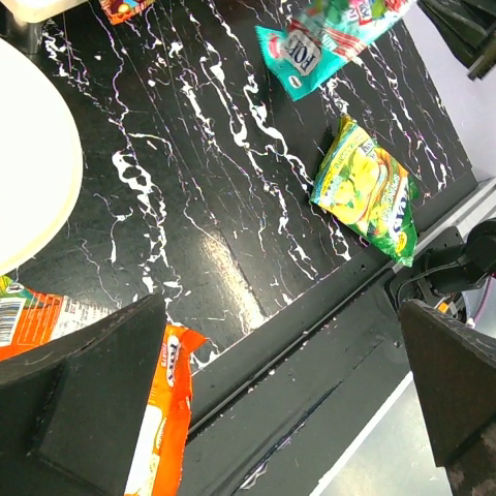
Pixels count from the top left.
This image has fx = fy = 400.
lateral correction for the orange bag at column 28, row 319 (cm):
16.7 to the left
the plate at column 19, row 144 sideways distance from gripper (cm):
20.4 to the left
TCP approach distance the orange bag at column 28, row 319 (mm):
50
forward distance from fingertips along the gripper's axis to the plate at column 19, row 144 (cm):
17.3
